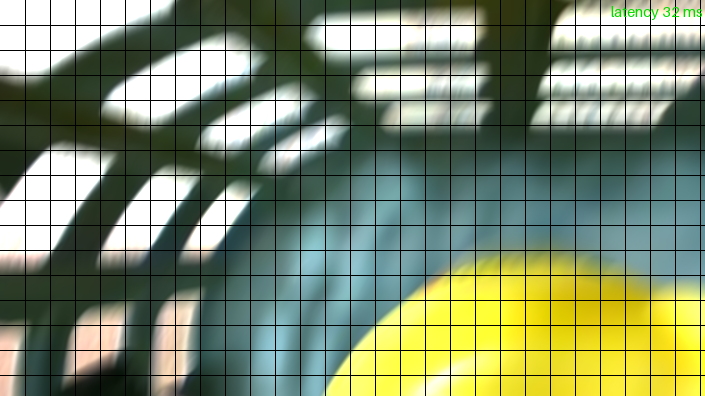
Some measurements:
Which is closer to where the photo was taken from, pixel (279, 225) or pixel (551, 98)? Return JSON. {"value": "pixel (551, 98)"}
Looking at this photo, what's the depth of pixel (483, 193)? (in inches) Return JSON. {"value_in": 5.8}
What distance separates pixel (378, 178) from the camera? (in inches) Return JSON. {"value_in": 6.0}
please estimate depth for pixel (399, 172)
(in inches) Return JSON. {"value_in": 6.0}
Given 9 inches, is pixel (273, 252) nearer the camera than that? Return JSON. {"value": true}
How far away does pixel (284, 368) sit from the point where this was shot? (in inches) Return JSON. {"value_in": 6.2}
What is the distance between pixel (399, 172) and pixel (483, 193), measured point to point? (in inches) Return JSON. {"value_in": 0.8}
